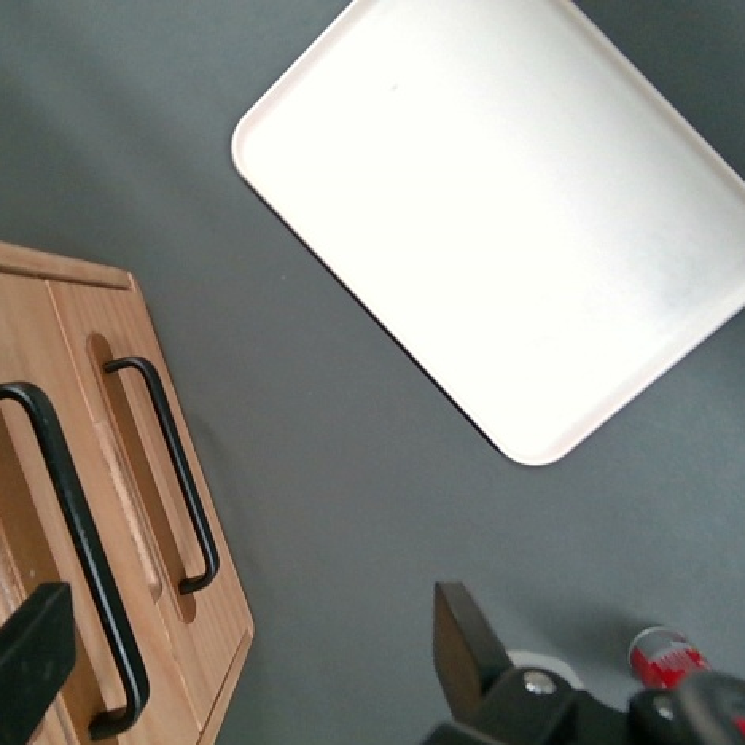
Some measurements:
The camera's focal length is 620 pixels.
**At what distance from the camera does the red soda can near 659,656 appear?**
491 mm, roughly.

